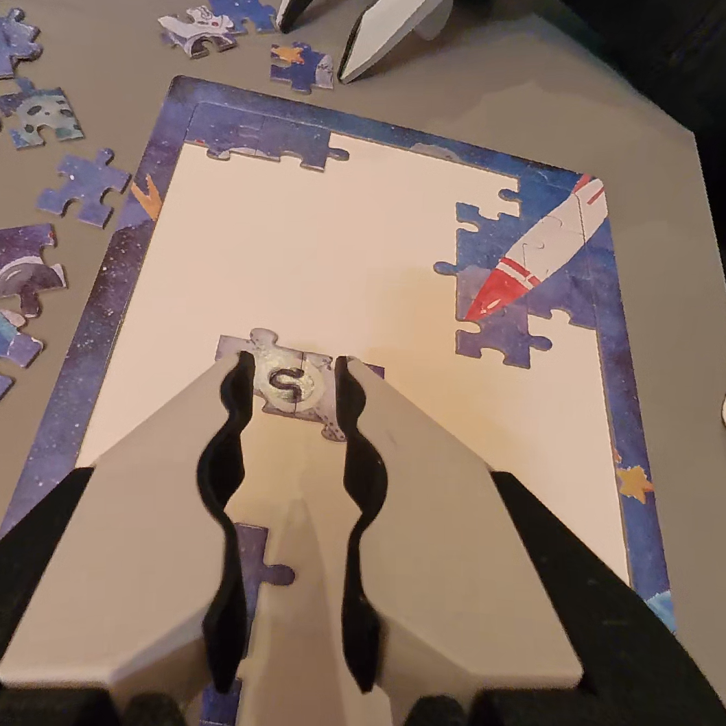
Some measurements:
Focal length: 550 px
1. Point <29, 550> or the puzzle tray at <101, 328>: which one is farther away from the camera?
the puzzle tray at <101, 328>
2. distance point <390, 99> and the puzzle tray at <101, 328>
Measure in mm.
about 192 mm
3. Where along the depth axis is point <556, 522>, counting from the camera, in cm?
about 8.6 cm
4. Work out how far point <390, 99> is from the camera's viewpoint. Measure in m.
about 0.297 m
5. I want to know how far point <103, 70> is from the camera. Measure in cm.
about 25.7 cm
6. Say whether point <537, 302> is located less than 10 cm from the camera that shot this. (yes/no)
no
